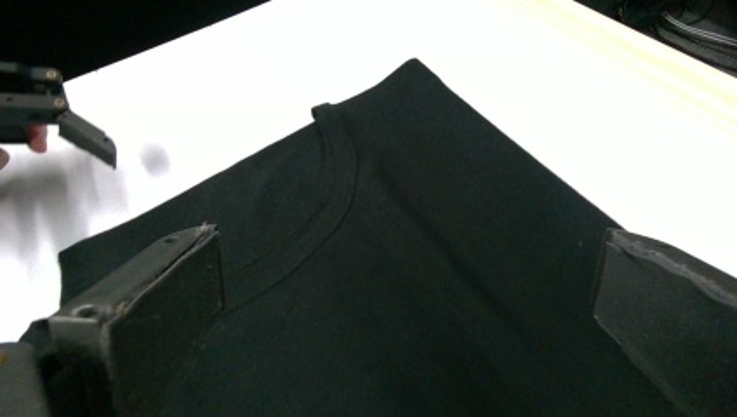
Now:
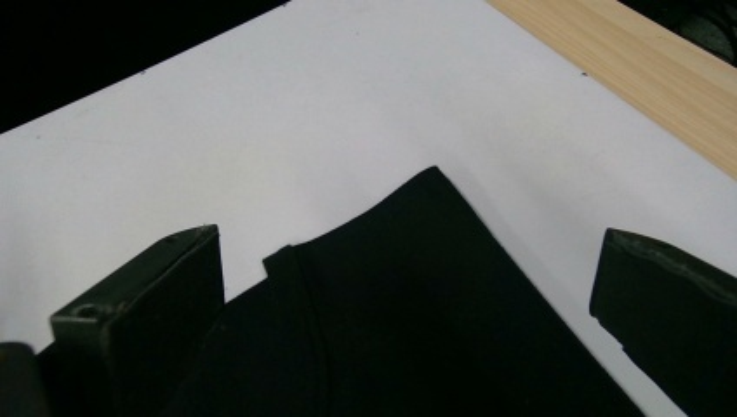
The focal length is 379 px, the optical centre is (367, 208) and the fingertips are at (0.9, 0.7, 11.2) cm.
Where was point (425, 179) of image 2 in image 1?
[409, 66]
